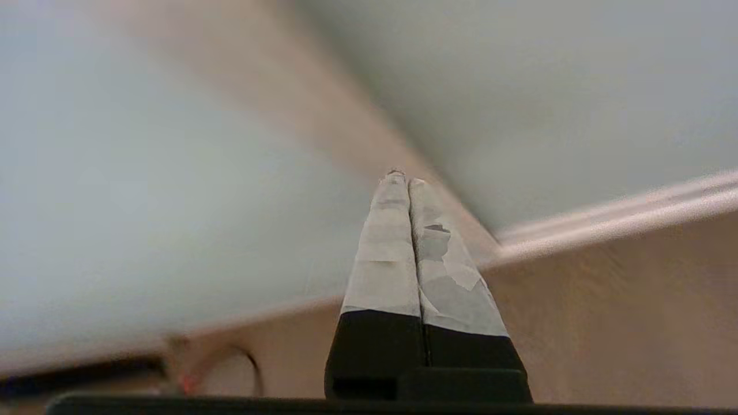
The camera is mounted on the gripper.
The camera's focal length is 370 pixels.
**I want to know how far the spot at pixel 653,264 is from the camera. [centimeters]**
67.4 cm

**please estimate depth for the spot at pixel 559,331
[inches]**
27.9 in

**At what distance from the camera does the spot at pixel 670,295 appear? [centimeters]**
65.5 cm

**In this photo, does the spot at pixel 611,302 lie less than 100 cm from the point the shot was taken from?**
yes

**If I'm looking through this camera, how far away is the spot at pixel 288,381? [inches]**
35.5 in

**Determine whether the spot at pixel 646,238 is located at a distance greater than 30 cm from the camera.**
yes

